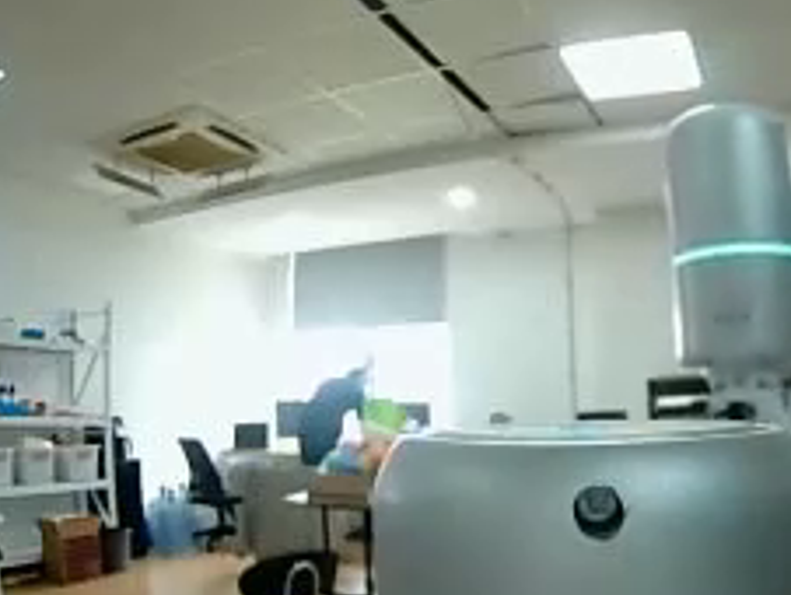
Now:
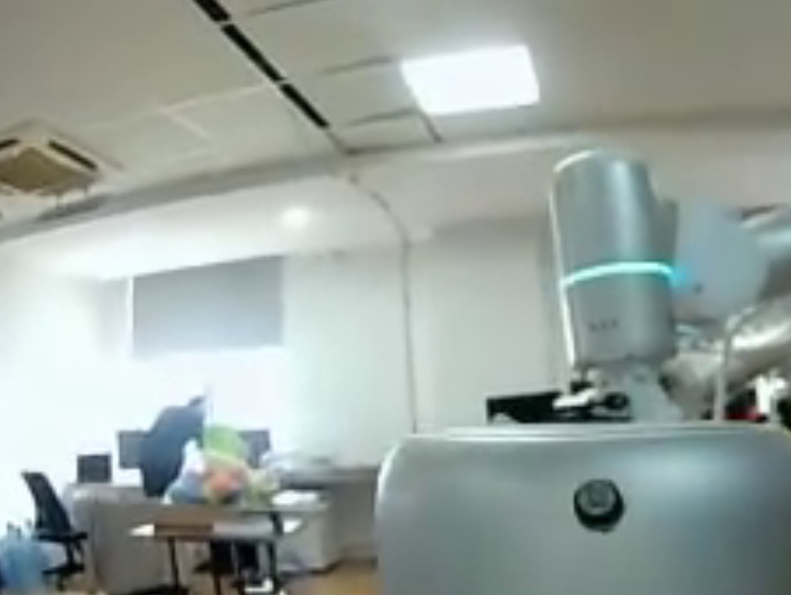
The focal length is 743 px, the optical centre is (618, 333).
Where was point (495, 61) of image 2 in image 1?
[655, 46]
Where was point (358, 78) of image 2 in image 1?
[518, 64]
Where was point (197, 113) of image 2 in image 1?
[358, 98]
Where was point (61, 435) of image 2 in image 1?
[218, 404]
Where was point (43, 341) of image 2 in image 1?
[204, 314]
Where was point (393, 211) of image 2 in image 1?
[557, 193]
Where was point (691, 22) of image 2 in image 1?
out of view
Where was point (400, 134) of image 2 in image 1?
[563, 118]
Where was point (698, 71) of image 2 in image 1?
out of view
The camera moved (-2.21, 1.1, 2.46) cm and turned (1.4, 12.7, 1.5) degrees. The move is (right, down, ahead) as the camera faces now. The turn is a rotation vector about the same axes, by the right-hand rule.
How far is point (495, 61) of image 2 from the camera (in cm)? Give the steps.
In image 1: (655, 46)
Lens distortion: too large to triangulate
Depth: about 318.7 cm
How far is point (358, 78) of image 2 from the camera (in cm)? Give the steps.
In image 1: (518, 64)
Lens distortion: too large to triangulate
Depth: about 318.7 cm
